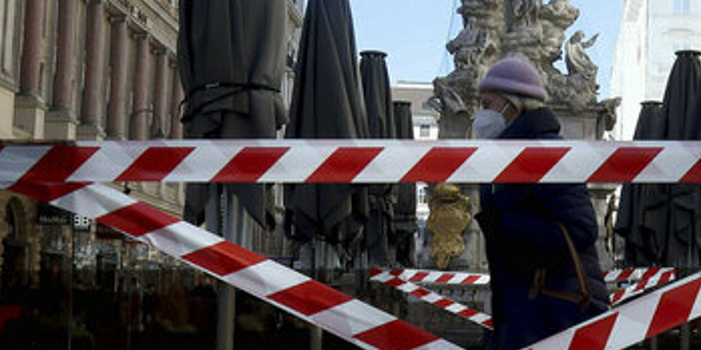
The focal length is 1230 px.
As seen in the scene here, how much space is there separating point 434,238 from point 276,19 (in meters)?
21.8

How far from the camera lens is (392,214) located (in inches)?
748

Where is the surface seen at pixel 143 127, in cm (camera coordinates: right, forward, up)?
(-906, 5627, 208)

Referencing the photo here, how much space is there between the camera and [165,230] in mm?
3305

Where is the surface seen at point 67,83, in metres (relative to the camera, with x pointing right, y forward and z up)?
(-10.19, 46.57, 3.32)

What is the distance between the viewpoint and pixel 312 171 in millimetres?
3146

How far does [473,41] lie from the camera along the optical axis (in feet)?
115

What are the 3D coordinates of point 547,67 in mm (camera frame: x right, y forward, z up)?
(5576, 34467, 3053)

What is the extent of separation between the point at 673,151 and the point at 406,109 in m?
17.9

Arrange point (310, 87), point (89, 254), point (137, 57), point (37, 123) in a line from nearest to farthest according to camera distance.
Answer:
point (89, 254), point (310, 87), point (37, 123), point (137, 57)

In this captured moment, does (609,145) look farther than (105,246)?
No

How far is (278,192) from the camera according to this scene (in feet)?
37.7

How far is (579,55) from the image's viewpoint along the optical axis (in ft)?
112

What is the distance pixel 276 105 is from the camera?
809 centimetres

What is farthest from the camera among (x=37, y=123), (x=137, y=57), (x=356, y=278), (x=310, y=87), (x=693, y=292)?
(x=137, y=57)

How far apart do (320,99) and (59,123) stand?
36062 millimetres

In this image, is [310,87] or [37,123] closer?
[310,87]

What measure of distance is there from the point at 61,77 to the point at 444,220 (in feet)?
71.3

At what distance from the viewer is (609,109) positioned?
33.3 meters

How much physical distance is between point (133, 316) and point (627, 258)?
9.82 m

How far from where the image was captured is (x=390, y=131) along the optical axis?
17.1 meters

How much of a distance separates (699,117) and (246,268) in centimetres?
928

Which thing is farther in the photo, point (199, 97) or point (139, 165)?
point (199, 97)
